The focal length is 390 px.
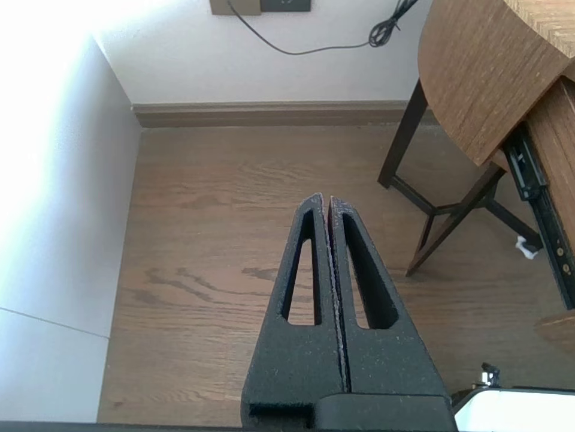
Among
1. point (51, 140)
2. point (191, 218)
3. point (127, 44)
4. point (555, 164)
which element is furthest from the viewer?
point (191, 218)

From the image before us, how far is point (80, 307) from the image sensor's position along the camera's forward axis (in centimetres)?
66.9

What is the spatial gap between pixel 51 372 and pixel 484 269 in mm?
818

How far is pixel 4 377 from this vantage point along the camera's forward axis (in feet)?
1.615

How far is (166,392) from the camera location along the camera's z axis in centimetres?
72.6

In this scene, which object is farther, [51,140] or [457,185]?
[457,185]

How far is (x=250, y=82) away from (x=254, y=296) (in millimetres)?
456

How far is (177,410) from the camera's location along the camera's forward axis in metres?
0.714

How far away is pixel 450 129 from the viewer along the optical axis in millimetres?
431

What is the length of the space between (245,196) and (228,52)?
302mm

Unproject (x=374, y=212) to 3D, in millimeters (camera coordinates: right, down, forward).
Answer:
(195, -9, 882)

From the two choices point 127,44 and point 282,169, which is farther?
point 282,169

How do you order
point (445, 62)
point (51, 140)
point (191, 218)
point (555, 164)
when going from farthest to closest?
1. point (191, 218)
2. point (51, 140)
3. point (445, 62)
4. point (555, 164)

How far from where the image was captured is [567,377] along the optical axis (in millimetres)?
737

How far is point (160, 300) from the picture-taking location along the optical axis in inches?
31.27

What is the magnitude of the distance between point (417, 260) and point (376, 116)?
1.256ft

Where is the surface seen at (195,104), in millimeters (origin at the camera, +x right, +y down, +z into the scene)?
(-214, -258, 918)

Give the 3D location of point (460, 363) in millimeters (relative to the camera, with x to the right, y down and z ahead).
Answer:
(334, 286, 749)

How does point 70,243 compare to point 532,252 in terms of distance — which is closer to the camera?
point 70,243

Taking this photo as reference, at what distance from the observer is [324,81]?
857 millimetres

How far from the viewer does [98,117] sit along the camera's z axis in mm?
743

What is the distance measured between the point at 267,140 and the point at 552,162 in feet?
2.254

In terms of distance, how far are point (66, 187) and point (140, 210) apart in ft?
0.809
